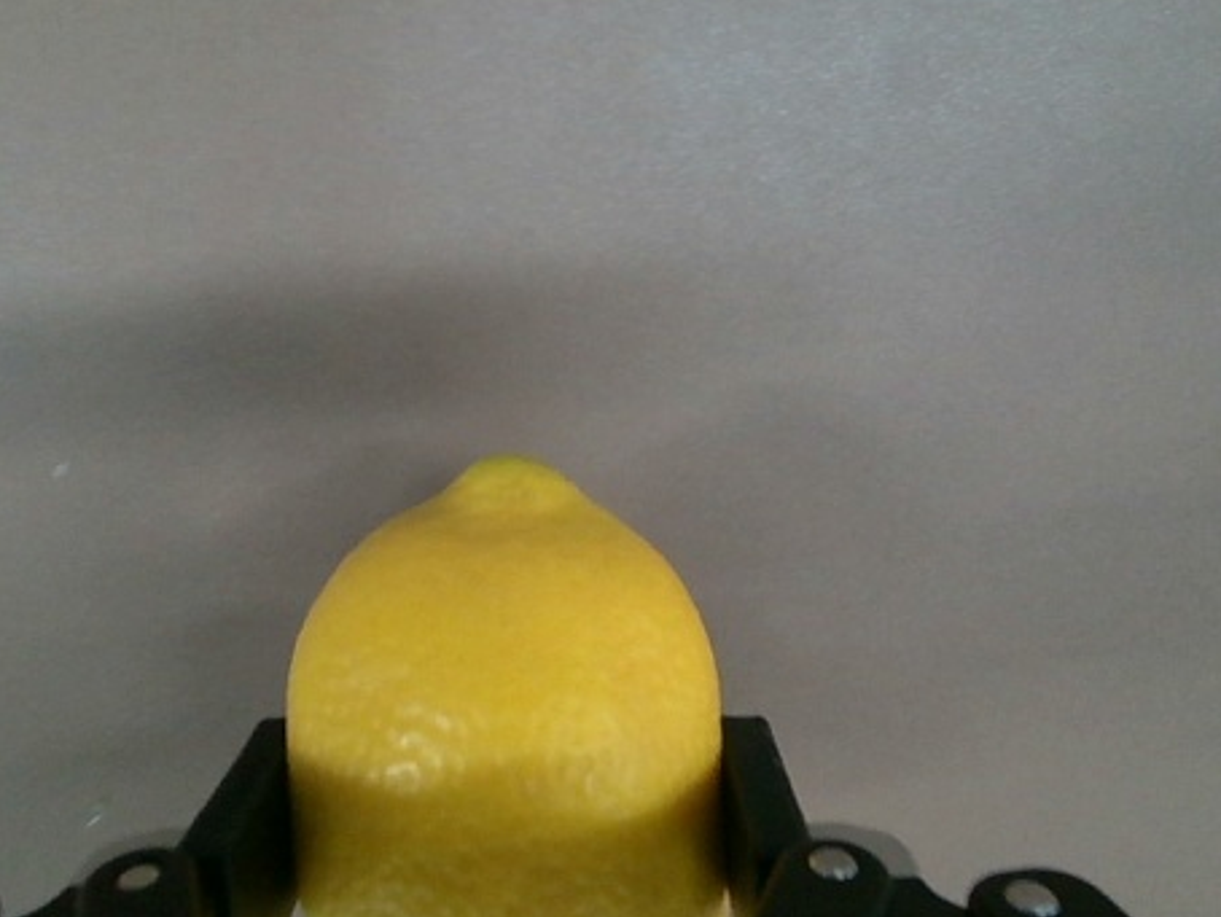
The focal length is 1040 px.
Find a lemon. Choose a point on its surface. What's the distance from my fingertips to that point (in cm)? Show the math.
Where the fingertips would meet: at (513, 762), depth ≈ 16.4 cm
Lemon: at (506, 681), depth ≈ 13.3 cm
Forward = object depth − fingertip depth = 13.3 − 16.4 = -3.1 cm
Right of the fingertips ≈ 0.1 cm
Down from the fingertips ≈ -2.2 cm
Total distance = √(forward² + right² + down²) = √((-3.1)² + 0.1² + (-2.2)²) = 3.8 cm
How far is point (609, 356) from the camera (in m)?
0.225
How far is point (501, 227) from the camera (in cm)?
22.0
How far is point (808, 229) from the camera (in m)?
0.220
